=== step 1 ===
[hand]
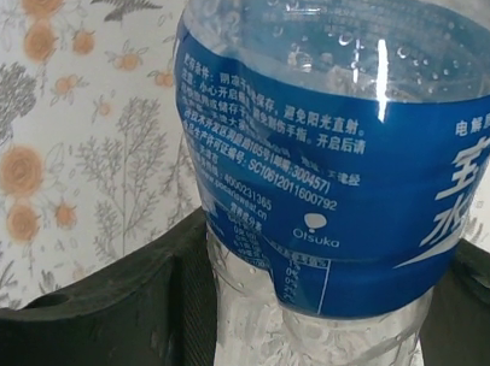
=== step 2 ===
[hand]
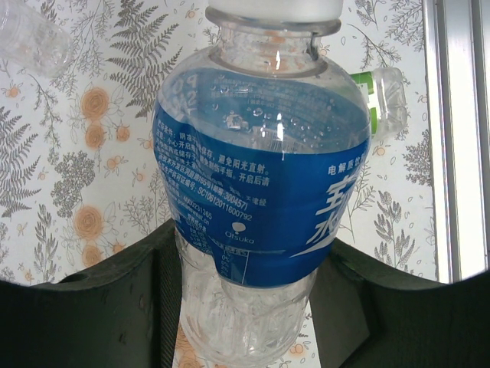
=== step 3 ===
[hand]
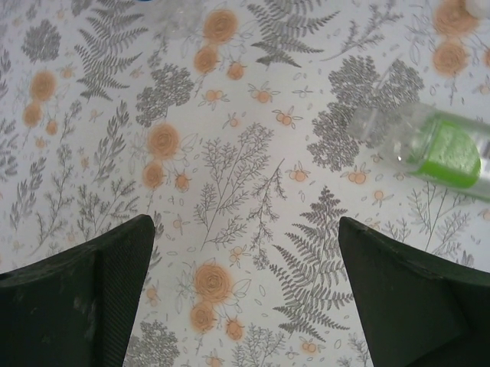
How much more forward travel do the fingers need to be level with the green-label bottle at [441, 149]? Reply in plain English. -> 9.3 cm more.
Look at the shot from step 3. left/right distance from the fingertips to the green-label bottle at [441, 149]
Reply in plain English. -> Should be 15.5 cm right.
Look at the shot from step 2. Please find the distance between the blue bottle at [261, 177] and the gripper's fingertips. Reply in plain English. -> My estimate: 8.3 cm.
